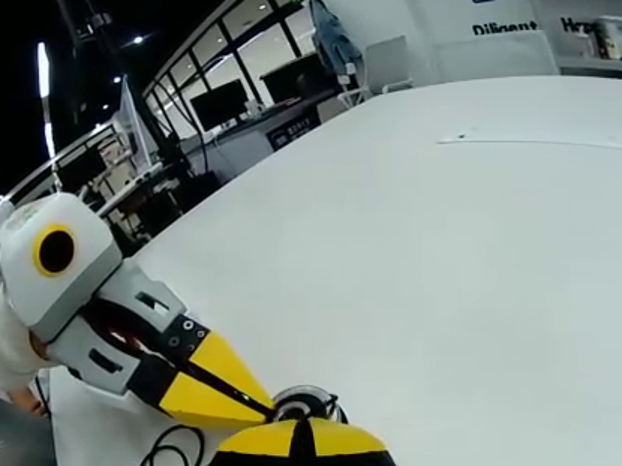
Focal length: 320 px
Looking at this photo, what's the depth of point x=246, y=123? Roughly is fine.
Approximately 238 centimetres.
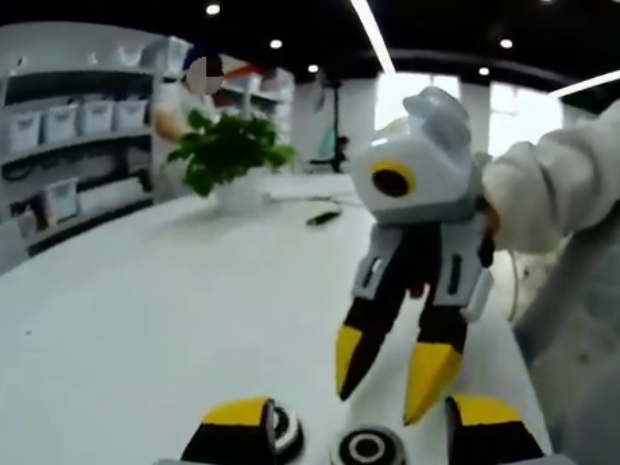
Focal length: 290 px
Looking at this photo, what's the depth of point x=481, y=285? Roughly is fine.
Approximately 14 centimetres.
